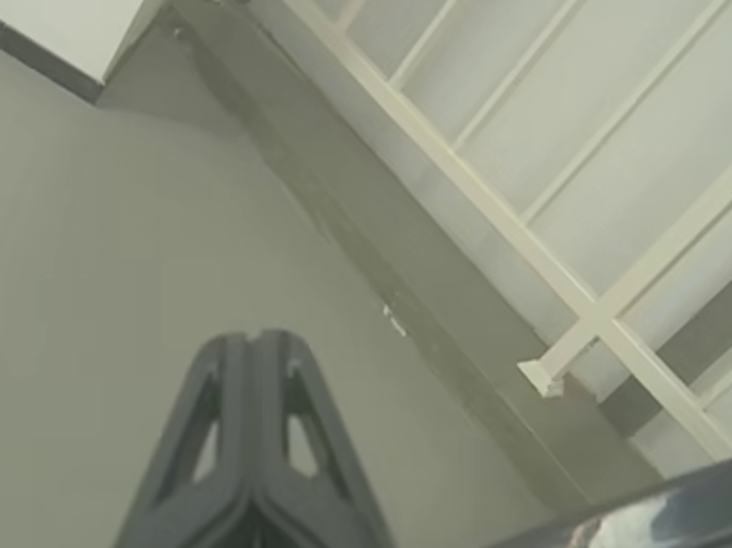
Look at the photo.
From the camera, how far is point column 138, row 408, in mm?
It's about 862 millimeters away.

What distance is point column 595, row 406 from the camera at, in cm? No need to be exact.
Point column 595, row 406 sits about 109 centimeters away.

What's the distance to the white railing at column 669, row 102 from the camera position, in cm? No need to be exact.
About 100 centimeters.

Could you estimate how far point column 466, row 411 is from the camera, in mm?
About 1098 millimeters.

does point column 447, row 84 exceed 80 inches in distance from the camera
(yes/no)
No

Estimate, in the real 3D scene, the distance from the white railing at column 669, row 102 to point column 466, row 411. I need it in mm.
approx 417 millimeters

